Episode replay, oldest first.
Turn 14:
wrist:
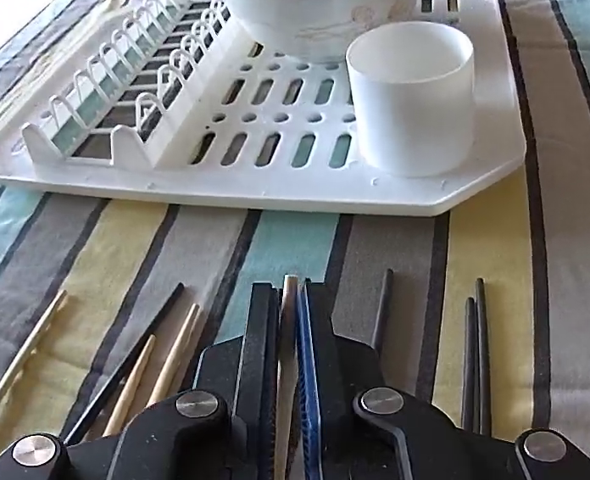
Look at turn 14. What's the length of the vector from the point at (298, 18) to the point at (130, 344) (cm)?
Going straight from the point at (298, 18) to the point at (130, 344) covers 21.9 centimeters.
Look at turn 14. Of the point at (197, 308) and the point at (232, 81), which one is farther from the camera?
Of the point at (232, 81) and the point at (197, 308), the camera is farther from the point at (232, 81).
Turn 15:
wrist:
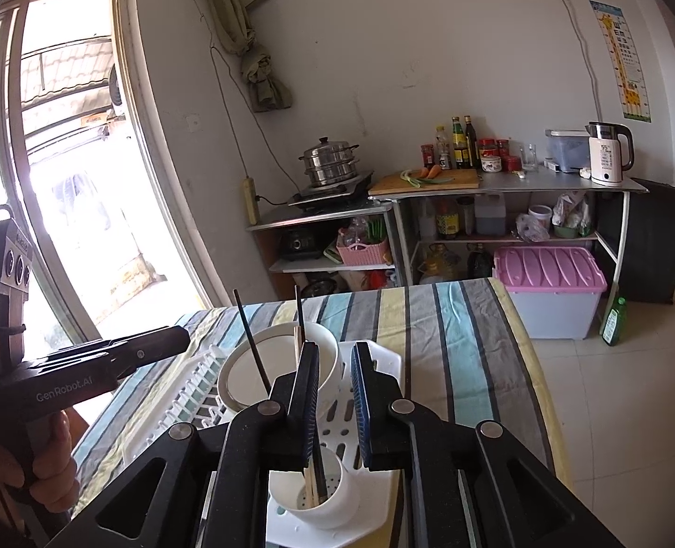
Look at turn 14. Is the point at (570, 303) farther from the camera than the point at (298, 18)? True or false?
False
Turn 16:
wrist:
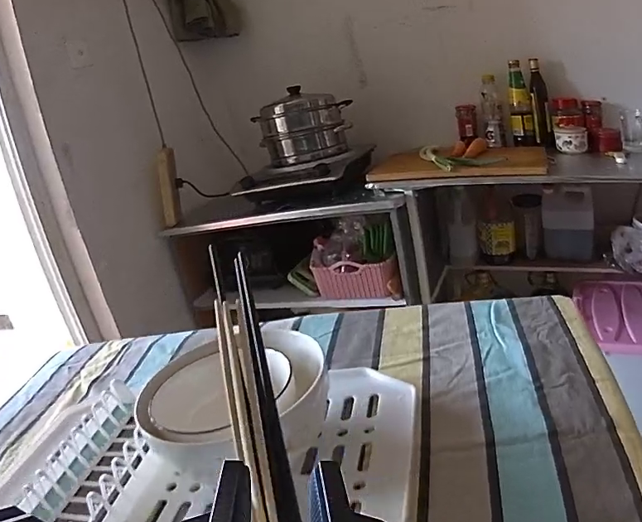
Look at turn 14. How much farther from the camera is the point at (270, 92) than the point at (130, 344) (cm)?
Behind the point at (130, 344), at a greater camera distance, sits the point at (270, 92), by 10.9 centimeters.
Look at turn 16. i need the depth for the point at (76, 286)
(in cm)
The range from the camera to the point at (76, 286) is 129.3 centimeters.
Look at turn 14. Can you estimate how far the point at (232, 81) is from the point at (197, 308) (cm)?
The estimated distance from the point at (232, 81) to the point at (197, 308) is 19.4 centimeters.
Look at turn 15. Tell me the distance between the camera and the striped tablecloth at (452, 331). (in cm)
Relative to the camera, the striped tablecloth at (452, 331) sits at a depth of 39.7 centimeters.
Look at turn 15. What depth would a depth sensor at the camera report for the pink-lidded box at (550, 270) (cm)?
The photo places the pink-lidded box at (550, 270) at a depth of 100.6 centimeters.
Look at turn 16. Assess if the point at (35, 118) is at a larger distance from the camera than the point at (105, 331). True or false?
False
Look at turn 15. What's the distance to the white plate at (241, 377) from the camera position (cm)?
The camera sees the white plate at (241, 377) at a depth of 32.8 centimeters.
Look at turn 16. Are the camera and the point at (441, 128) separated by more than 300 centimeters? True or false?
False
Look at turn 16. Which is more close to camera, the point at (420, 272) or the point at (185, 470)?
Between the point at (420, 272) and the point at (185, 470), the one closer to the camera is the point at (185, 470).
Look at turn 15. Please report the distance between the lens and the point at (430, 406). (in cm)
Along the camera's viewing axis, the point at (430, 406) is 29.9 centimeters out.
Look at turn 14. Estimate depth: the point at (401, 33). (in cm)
The point at (401, 33) has a depth from the camera of 27.2 centimeters.
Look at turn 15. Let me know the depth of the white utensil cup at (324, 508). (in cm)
Looking through the camera, the white utensil cup at (324, 508) is about 16.7 centimeters away.
